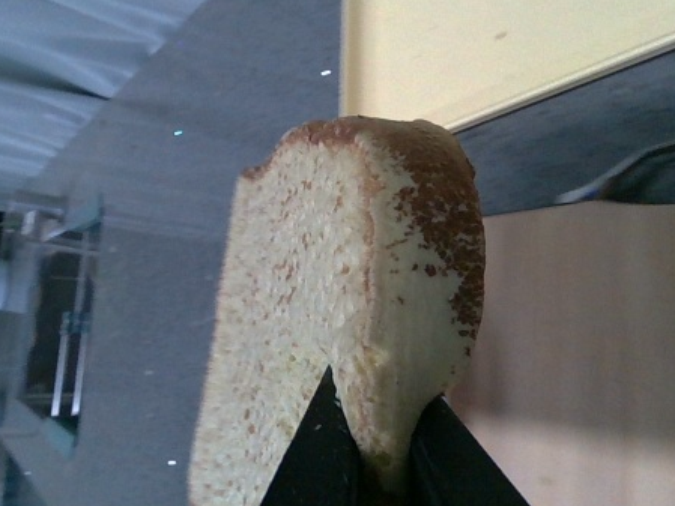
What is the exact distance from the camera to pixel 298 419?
0.107 metres

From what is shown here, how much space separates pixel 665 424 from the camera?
18.5 cm

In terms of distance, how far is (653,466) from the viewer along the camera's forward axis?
186 millimetres

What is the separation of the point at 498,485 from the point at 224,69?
52.2 centimetres

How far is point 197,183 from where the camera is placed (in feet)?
1.844

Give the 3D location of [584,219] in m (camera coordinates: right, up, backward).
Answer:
(0.087, 0.012, -0.216)

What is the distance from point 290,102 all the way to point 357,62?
88mm

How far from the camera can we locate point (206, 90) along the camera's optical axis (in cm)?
57.3

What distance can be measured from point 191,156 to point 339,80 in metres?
0.242

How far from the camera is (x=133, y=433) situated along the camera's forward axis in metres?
0.630

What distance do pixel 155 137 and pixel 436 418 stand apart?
66.7 centimetres

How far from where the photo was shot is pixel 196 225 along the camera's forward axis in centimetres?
55.3

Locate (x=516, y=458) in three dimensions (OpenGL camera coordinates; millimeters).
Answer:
(65, -76, -225)

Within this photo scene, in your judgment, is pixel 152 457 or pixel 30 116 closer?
pixel 152 457

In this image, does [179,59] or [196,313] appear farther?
[179,59]

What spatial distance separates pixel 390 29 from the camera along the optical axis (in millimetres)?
344

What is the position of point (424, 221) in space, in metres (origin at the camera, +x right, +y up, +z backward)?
(0.012, 0.004, -0.082)

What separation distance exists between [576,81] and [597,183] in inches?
1.70

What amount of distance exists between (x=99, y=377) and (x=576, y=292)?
2.281 feet

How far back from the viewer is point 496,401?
23.4cm

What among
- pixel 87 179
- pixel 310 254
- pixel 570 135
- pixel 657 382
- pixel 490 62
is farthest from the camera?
pixel 87 179

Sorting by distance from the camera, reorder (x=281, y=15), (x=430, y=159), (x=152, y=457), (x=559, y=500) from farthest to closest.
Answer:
(x=152, y=457)
(x=281, y=15)
(x=559, y=500)
(x=430, y=159)

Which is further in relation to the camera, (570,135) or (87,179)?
(87,179)
